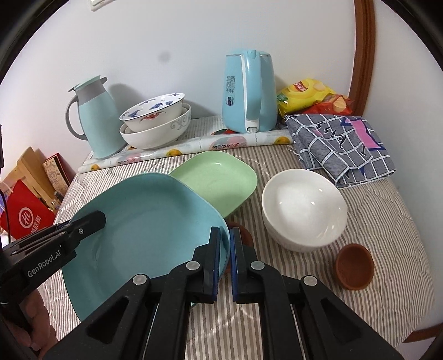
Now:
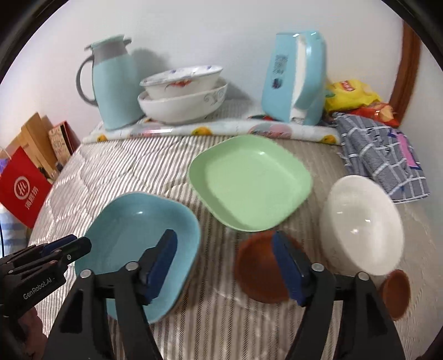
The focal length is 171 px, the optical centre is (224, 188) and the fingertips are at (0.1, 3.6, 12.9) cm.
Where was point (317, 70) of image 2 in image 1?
[257, 85]
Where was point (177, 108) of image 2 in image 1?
[151, 137]
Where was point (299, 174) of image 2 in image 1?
[248, 176]
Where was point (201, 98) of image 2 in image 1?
[169, 126]
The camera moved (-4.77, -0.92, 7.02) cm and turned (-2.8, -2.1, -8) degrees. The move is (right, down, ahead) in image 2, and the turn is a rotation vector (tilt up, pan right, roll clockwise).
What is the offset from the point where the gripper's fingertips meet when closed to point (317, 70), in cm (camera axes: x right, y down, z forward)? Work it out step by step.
In image 1: (257, 85)
Lens distortion: too large to triangulate
Depth by eye ~ 18.6 cm
Right of the camera ~ 14.2 cm
Down from the camera ~ -18.1 cm
Offset = (right, down, depth) - fingertips = (14.2, -18.1, 18.6) - (0.1, 3.6, 12.9) = (14.1, -21.7, 5.7) cm
Would closing now pinch that exact spot? no
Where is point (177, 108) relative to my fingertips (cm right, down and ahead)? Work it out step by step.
In image 1: (151, 137)
Lens distortion: too large to triangulate
Depth by eye ~ 26.9 cm
Right of the camera ~ -8.2 cm
Down from the camera ~ -14.1 cm
Offset = (right, down, depth) - fingertips = (-8.2, -14.1, 26.9) - (0.1, 3.6, 12.9) = (-8.3, -17.7, 14.0) cm
Would closing now pinch that exact spot? no
